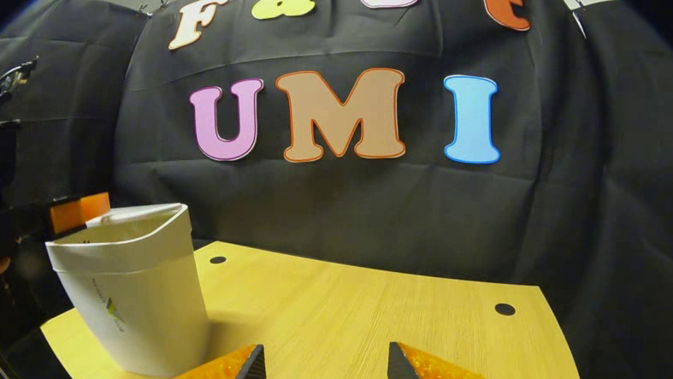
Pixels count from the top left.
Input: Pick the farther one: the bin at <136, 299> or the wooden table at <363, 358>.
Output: wooden table
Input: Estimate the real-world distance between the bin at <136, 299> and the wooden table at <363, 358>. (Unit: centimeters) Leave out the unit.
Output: 35.1
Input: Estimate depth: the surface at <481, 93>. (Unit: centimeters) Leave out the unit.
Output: 64.1
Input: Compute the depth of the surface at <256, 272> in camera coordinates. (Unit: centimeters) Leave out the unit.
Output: 66.7
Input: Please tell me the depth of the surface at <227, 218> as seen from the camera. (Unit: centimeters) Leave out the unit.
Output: 85.5
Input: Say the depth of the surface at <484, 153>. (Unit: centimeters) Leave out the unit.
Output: 65.5
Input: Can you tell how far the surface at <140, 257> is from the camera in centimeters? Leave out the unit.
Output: 25.9
